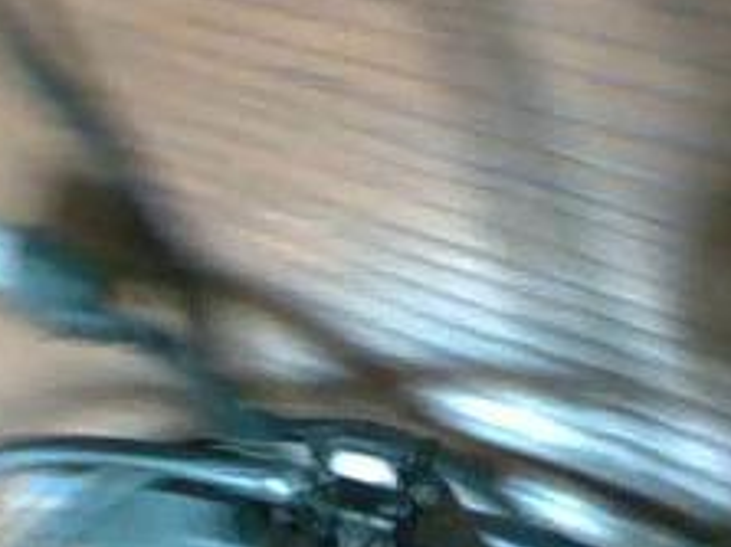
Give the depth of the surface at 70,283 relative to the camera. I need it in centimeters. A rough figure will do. 18 cm
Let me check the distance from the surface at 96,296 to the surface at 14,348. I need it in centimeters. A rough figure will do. 2 cm
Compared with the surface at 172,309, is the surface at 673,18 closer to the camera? Yes
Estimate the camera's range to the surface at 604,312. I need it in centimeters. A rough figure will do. 14 cm
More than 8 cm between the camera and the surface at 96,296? Yes
